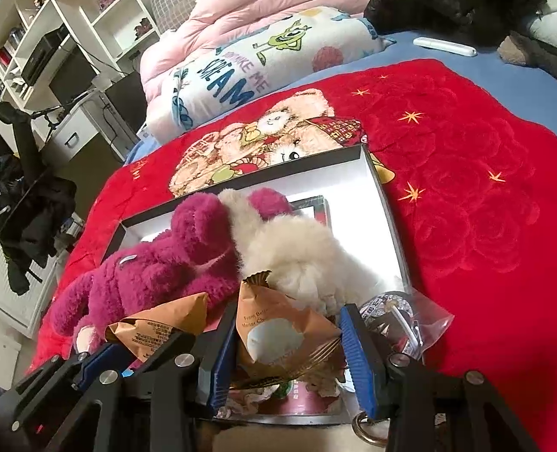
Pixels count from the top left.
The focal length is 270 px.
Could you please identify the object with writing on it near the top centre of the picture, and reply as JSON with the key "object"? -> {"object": "pillow"}
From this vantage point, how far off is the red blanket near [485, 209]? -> Approximately 15.6 cm.
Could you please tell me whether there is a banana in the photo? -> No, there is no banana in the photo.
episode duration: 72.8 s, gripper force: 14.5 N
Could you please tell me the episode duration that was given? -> The episode duration given is 72.8 s.
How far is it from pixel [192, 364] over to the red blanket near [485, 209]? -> Looks like 21.2 cm.
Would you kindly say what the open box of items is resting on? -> A red blanket
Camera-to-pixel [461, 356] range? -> Somewhere near 11.0 cm.
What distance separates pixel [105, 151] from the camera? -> Estimated at 107.4 cm.
